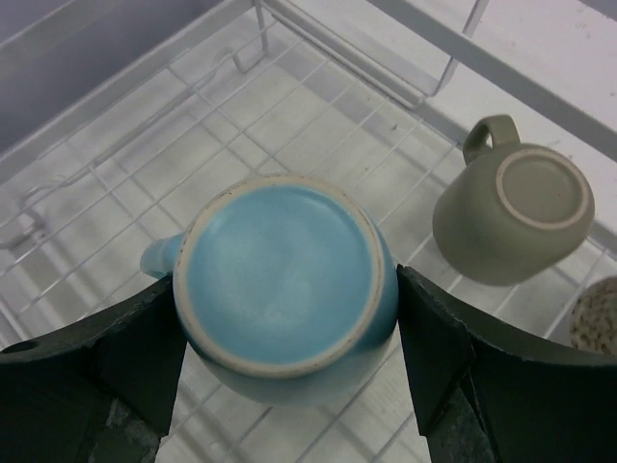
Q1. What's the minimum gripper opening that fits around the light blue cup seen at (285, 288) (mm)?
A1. Around 62 mm

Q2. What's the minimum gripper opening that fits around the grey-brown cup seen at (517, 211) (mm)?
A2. Around 58 mm

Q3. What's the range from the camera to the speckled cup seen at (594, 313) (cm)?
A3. Around 18.0 cm

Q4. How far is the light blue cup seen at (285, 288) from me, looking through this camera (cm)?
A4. Around 10.7 cm

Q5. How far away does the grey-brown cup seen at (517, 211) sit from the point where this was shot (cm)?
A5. Around 16.0 cm

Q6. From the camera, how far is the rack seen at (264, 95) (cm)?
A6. Around 30.8 cm

